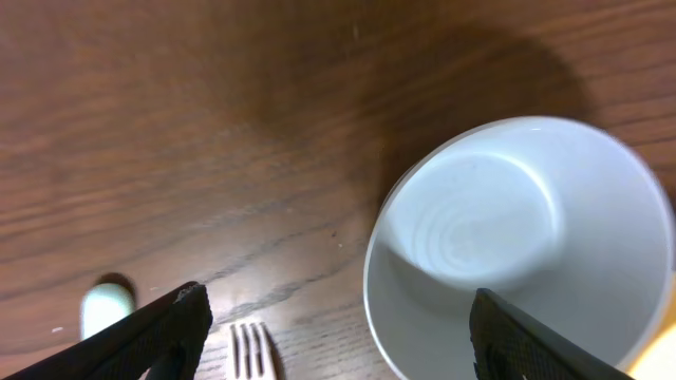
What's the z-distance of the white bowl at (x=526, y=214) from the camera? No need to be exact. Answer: 174 mm
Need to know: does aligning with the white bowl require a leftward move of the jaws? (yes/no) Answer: No
